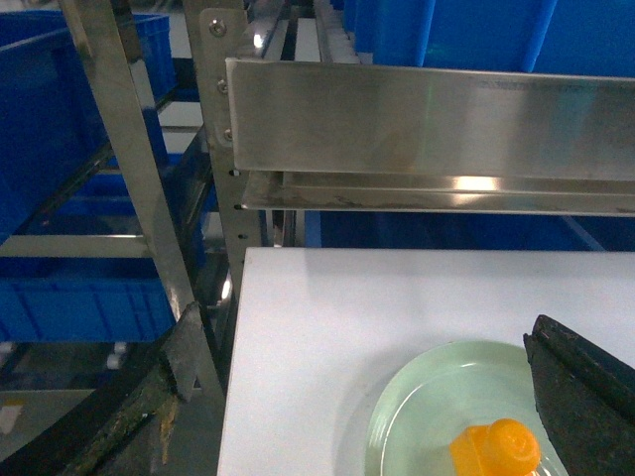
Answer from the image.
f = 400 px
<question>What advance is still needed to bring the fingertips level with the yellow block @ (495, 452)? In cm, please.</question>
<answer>4.4</answer>
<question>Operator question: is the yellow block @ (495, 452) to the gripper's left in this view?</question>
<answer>Nope.</answer>
